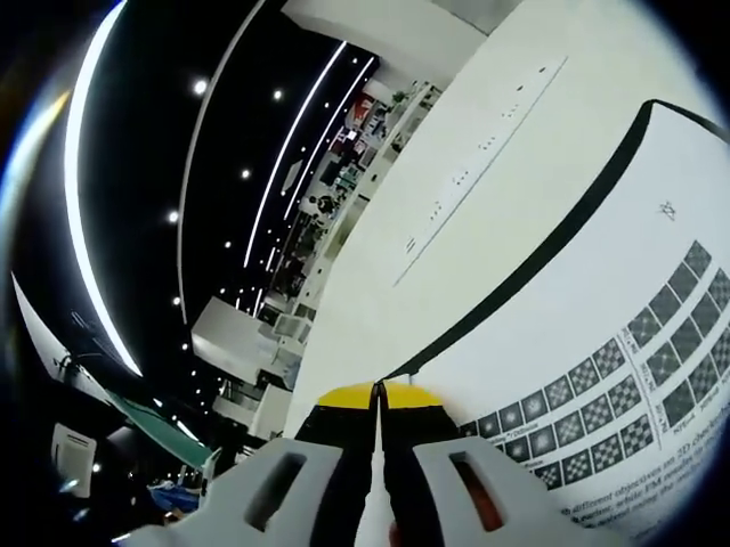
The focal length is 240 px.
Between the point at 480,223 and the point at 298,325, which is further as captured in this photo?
the point at 298,325

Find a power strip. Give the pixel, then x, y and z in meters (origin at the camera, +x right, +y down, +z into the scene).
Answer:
(480, 160), at (0.089, -0.099, 0.170)

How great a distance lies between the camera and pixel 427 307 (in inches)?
6.13

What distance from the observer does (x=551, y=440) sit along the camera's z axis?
0.039m

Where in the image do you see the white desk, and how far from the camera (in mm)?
[513, 127], 136 mm

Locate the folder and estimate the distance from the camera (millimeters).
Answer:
(535, 263), 84 millimeters

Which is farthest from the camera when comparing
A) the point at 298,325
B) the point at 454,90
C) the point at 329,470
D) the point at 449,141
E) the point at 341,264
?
the point at 298,325

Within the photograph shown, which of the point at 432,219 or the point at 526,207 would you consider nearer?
the point at 526,207

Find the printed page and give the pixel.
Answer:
[639,376]

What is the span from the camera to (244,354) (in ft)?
11.786

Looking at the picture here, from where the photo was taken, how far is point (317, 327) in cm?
56.5

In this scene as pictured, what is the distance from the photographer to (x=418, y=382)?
4.44 inches

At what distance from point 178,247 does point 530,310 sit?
142.34 inches

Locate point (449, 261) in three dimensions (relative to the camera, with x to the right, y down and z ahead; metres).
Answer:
(0.050, -0.012, 0.154)

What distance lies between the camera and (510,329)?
7.6cm

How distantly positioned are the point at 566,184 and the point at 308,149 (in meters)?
6.318

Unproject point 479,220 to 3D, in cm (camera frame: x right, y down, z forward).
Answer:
(6.7, -3.7, 14.0)

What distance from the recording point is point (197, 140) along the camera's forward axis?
178.6 cm

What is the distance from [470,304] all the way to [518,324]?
0.137 feet

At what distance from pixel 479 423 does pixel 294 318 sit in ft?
10.248

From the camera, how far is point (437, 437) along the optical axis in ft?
0.209
